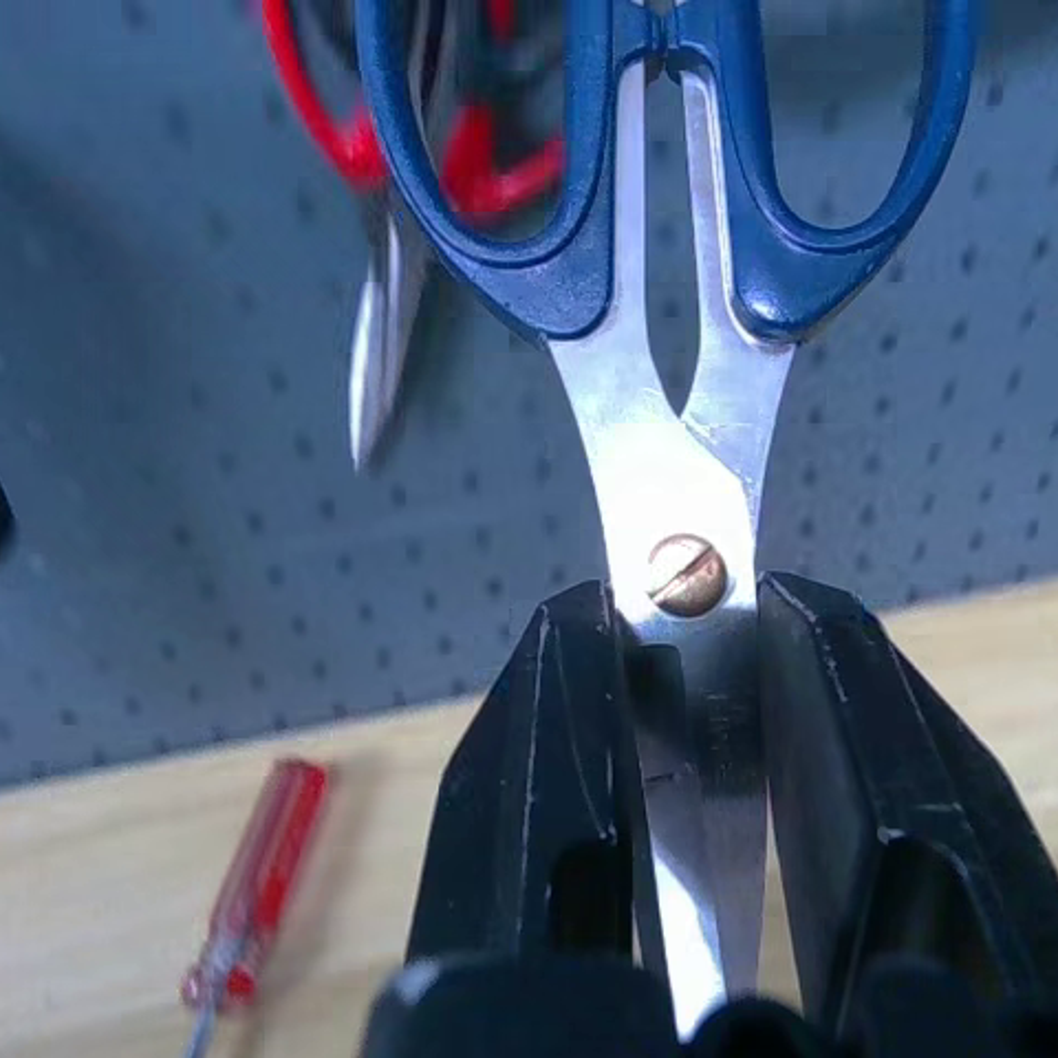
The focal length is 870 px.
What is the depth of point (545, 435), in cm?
28.9
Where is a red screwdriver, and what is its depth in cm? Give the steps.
Location: (254, 882)
Edge pixels: (219, 895), (282, 921)
Apparent size = sqrt((282 - 219)^2 + (921 - 895)^2) = 68 px
Real size ≈ 2.2 cm
Distance = focal length * real size / apparent size = 870 * 2.2 / 68 = 28.1 cm
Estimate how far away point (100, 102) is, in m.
0.21
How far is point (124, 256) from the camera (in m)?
0.23
